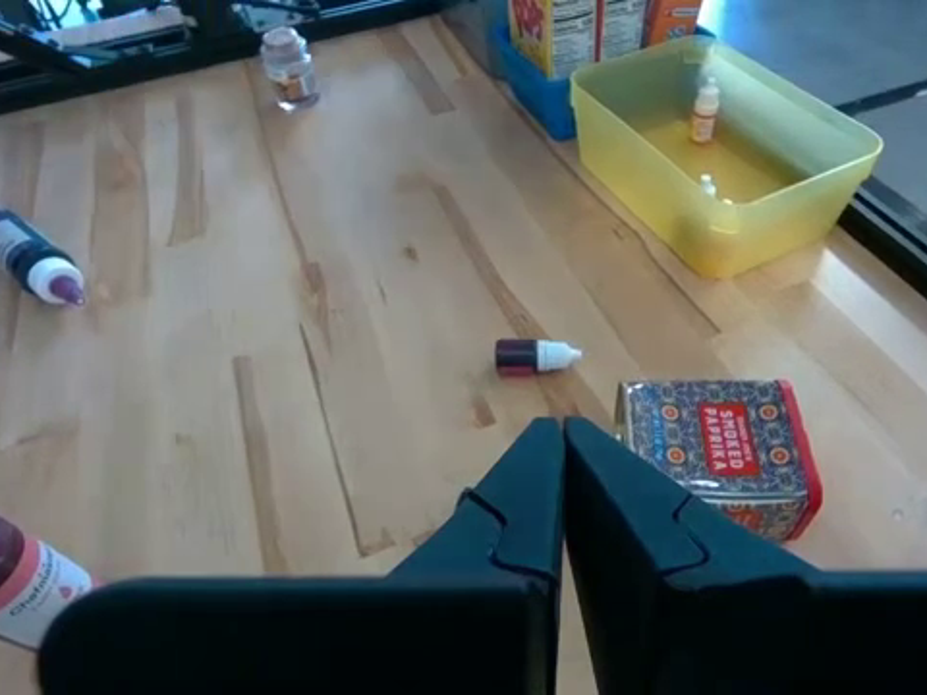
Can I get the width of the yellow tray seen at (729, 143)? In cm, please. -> 20.6 centimetres
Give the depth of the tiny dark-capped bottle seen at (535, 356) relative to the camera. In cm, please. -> 35.2 centimetres
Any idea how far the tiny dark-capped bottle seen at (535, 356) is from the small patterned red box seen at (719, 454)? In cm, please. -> 11.8 centimetres
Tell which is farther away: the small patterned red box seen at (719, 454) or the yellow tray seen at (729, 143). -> the yellow tray
